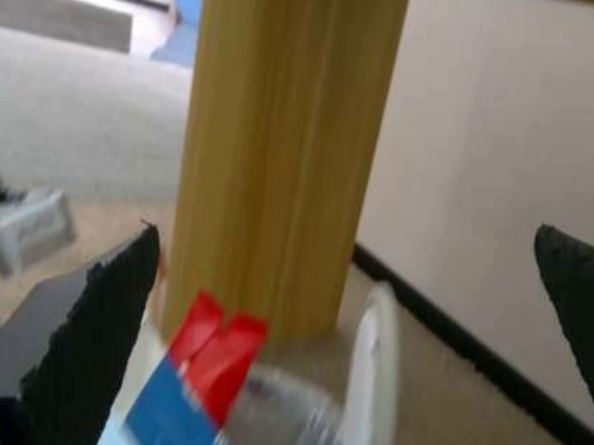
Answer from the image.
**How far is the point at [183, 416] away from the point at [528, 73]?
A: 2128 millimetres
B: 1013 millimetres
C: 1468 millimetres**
B: 1013 millimetres

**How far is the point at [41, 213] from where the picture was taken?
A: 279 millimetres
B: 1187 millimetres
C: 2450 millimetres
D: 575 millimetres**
A: 279 millimetres

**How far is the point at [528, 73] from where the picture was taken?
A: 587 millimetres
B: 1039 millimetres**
B: 1039 millimetres

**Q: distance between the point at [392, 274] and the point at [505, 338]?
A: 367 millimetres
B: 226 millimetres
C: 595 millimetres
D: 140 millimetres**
A: 367 millimetres

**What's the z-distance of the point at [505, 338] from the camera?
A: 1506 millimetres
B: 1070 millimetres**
B: 1070 millimetres

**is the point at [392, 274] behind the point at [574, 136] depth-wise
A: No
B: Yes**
B: Yes

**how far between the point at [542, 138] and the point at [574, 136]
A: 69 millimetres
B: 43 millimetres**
A: 69 millimetres

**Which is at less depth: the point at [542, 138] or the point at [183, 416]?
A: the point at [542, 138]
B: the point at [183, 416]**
B: the point at [183, 416]

